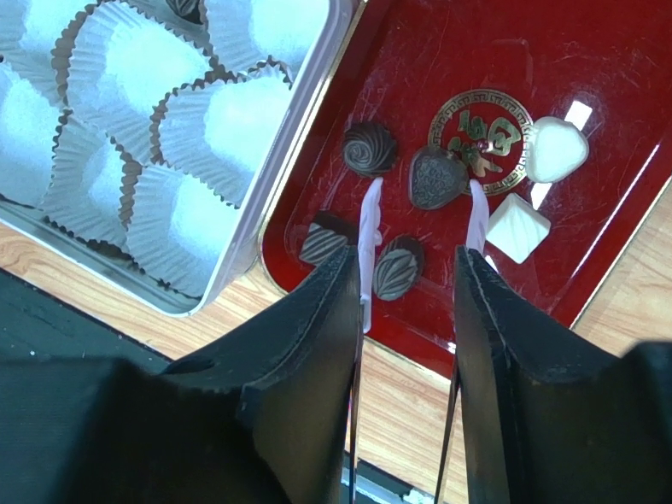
Operator: Suppose an object were set at the exact midpoint of the white chocolate @ (519, 227) and the dark chocolate @ (367, 137). Would it show up left of the white chocolate @ (519, 227) in the image?
Robot: yes
Operator: If the photo were mistakenly rotated 180 degrees and then flipped top-to-bottom, which side of centre would the red tray @ (538, 2) be on, right or left?
Robot: left
Operator: Ignoring the half of the frame that the part of the red tray @ (538, 2) is missing from, which half remains to look at, right or left?
Robot: right
Operator: Taking the top-left corner as the origin, which would have the minimum y pixel coordinate, the white chocolate @ (519, 227) or the dark chocolate @ (367, 137)?
Robot: the dark chocolate
Operator: A cursor meant for the dark chocolate @ (367, 137) was placed on the white chocolate @ (519, 227) by mistake. Which direction, as seen in this photo, corrects it: right or left?
Robot: left
